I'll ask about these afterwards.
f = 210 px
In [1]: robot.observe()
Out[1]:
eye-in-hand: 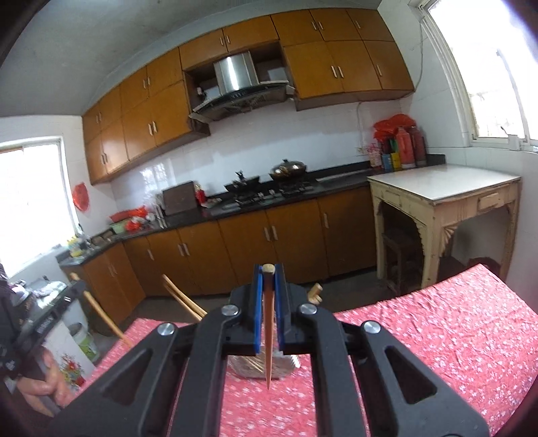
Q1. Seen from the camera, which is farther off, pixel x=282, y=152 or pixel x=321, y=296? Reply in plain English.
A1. Pixel x=282, y=152 lies farther out.

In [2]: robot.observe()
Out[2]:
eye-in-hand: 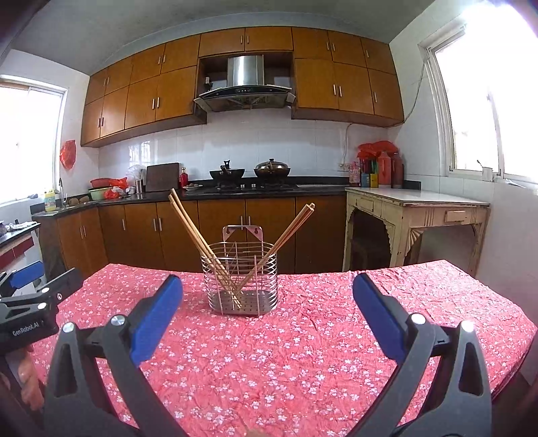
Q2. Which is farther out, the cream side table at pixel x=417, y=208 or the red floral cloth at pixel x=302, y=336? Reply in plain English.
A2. The cream side table is the farther one.

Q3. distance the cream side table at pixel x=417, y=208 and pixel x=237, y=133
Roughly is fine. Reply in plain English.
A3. Around 6 ft, point to point.

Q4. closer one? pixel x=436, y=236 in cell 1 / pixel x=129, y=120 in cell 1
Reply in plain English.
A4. Should be pixel x=436, y=236 in cell 1.

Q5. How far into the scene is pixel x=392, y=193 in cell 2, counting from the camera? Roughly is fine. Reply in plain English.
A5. 3 ft.

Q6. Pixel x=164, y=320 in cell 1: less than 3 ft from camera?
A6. no

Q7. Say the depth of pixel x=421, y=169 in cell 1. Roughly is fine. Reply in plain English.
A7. Estimated at 4 ft.

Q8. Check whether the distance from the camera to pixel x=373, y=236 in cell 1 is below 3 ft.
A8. no

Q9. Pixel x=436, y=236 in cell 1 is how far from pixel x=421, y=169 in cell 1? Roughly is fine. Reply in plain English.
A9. Around 3 ft.

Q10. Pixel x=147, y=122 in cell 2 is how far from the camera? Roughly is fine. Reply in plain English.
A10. 5 ft or so.

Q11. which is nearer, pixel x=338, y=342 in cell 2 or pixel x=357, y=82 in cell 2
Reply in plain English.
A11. Pixel x=338, y=342 in cell 2 is closer to the camera.

